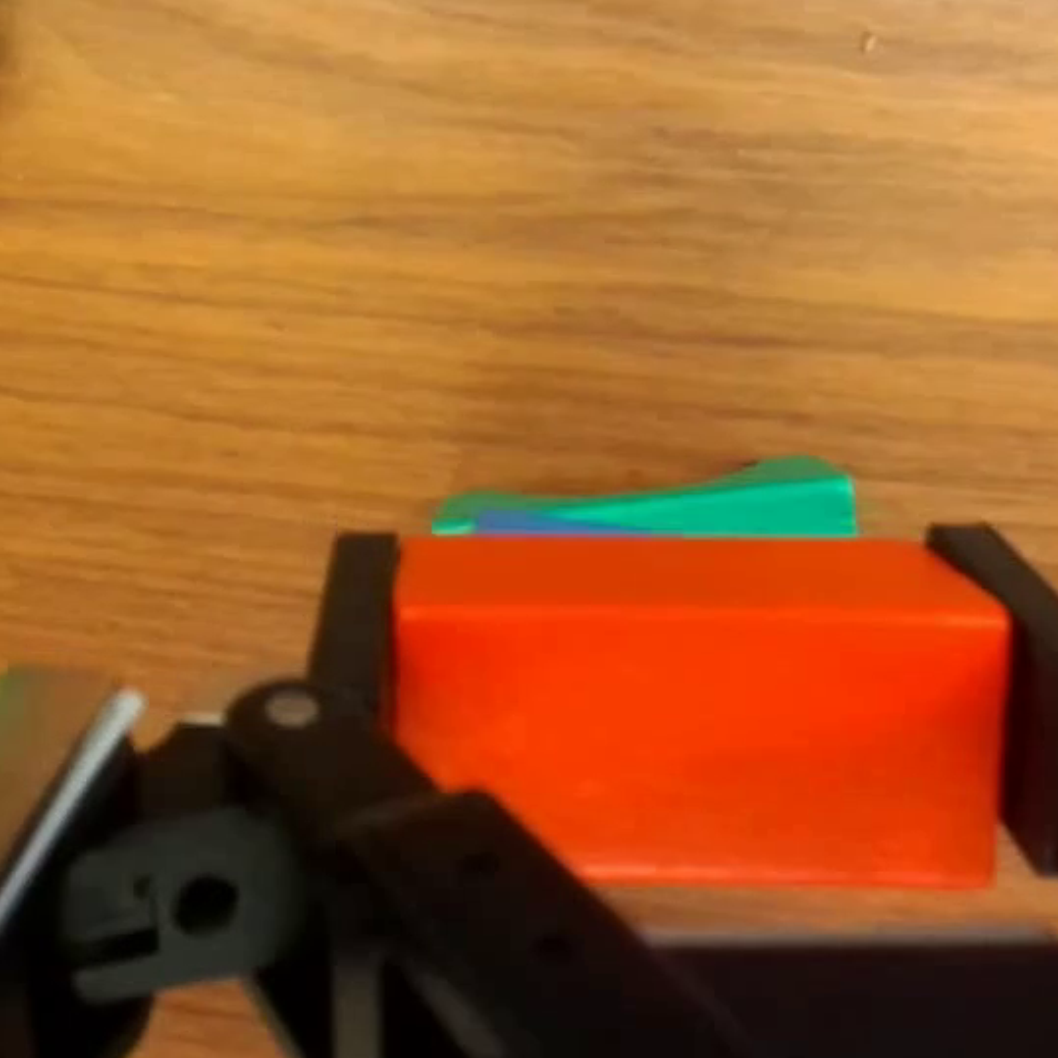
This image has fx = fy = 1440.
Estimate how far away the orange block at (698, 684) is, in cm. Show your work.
Actual size ≈ 3.5 cm
Opposite edges: (696, 882), (700, 540)
Apparent size = √((700 − 696)² + (882 − 540)²) = 342 px
Depth = focal length × actual size ÷ apparent size = 1440 × 3.5 ÷ 342 = 14.7 cm
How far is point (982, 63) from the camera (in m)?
0.224
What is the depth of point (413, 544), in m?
0.156
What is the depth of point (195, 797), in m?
0.117
